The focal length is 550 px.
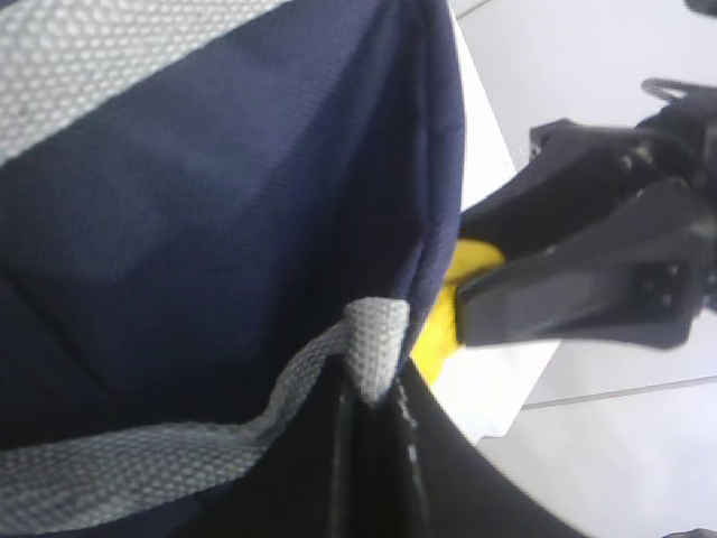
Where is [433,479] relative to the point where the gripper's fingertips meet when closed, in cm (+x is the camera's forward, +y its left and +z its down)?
(-4.7, -0.7, -0.5)

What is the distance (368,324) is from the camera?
96 mm

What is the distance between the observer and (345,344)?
0.10 meters

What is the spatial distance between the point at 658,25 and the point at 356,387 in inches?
33.92

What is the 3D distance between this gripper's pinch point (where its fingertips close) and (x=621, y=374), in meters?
0.91

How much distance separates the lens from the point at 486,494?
0.07m

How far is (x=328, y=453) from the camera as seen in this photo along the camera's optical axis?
0.257ft

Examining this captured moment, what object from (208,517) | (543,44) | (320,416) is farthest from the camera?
(543,44)

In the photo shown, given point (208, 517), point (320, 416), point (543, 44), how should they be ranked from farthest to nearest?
1. point (543, 44)
2. point (320, 416)
3. point (208, 517)

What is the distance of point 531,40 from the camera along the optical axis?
33.39 inches

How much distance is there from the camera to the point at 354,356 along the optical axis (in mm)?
97

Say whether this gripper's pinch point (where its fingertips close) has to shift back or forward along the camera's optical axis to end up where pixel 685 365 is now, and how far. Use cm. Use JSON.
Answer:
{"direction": "forward", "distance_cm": 73.4}

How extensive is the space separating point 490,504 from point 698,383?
37.63 inches

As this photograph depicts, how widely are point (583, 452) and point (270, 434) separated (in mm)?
1020

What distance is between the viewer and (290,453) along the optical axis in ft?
0.26

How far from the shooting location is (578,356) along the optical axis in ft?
3.04

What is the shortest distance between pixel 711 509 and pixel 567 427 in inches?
10.30

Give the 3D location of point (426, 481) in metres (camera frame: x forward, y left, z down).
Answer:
(0.072, -0.009, 0.030)

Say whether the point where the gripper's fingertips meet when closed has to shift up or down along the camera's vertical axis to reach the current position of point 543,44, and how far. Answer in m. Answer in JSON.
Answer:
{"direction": "up", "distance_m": 0.349}

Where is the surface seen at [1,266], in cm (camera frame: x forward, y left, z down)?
(9.5, 6.1, 0.3)

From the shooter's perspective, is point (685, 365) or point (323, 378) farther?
point (685, 365)

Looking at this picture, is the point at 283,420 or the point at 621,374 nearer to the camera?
the point at 283,420

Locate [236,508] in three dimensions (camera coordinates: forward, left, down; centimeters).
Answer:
(6.6, 1.4, 3.0)

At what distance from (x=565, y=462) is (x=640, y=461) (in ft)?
0.40

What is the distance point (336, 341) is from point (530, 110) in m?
0.86

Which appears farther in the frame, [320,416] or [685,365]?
[685,365]

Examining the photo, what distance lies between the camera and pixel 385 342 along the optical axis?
0.10 metres
